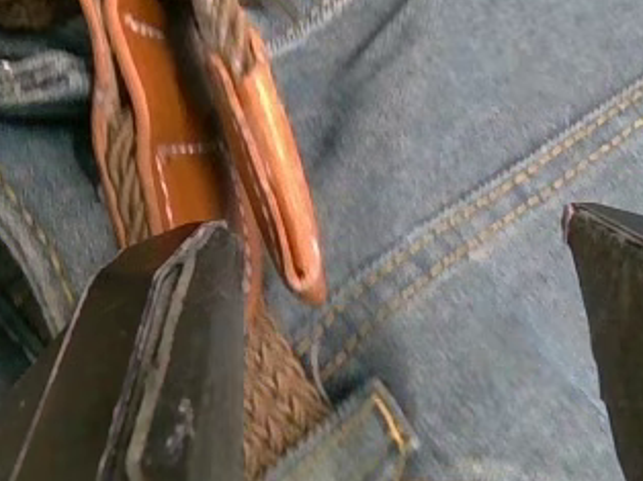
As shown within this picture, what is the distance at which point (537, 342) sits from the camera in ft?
0.56

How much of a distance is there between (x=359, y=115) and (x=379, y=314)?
4.5cm

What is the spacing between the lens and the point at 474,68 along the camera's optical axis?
0.19 meters

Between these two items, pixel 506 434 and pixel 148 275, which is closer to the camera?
pixel 148 275

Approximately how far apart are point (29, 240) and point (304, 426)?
0.06 metres

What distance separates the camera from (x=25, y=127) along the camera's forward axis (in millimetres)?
130

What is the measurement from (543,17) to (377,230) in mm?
75

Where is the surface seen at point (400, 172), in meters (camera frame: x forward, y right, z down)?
(0.177, 0.017, -0.015)

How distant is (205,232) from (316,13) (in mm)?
106

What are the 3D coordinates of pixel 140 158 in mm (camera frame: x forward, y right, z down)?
(104, -23, -11)

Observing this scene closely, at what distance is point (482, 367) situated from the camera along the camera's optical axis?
0.544 ft

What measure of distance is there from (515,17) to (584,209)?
0.361 feet

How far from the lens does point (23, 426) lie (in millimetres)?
64

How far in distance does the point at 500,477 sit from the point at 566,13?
117 mm

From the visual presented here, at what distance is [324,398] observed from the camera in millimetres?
151

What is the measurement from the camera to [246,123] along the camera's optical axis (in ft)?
0.34

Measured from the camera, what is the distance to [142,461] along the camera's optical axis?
60mm

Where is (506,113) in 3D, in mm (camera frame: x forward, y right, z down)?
(190, 44, -30)

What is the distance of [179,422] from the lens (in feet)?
0.21

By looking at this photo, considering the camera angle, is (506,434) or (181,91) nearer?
(181,91)

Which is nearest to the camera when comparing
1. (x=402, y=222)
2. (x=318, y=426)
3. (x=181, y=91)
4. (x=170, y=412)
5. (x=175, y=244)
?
(x=170, y=412)

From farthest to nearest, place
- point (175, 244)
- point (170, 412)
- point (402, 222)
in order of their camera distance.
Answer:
point (402, 222) > point (175, 244) > point (170, 412)
